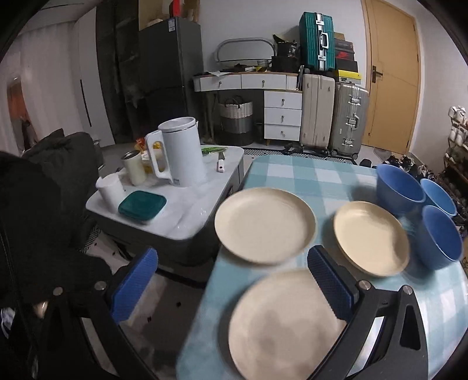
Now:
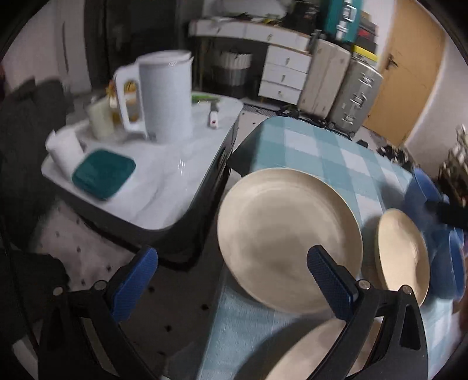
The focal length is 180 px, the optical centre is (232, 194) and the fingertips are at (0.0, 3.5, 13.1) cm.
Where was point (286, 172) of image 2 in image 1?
[260, 189]
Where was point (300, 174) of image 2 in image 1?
[270, 189]
